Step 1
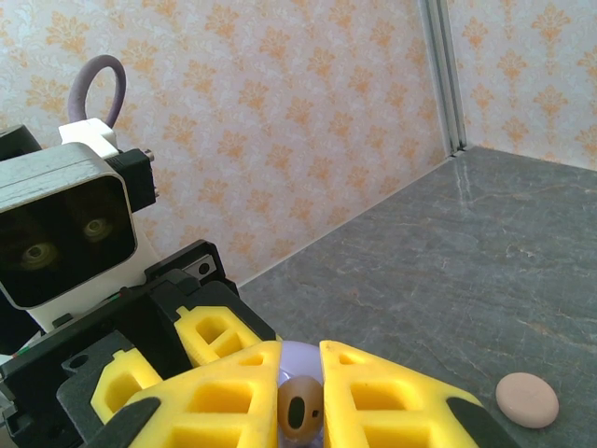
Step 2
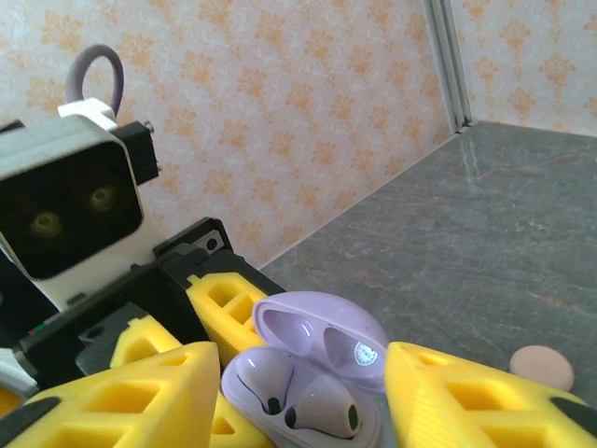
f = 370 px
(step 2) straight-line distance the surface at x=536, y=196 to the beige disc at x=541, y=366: 11.3 inches
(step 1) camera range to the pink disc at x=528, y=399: 12.9 inches
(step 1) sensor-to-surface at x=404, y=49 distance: 29.0 inches
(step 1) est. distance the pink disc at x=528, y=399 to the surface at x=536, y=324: 4.2 inches
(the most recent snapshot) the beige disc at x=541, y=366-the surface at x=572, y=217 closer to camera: the beige disc at x=541, y=366
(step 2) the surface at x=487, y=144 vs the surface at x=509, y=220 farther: the surface at x=487, y=144
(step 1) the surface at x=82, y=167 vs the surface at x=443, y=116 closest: the surface at x=82, y=167
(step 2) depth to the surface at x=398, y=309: 18.7 inches
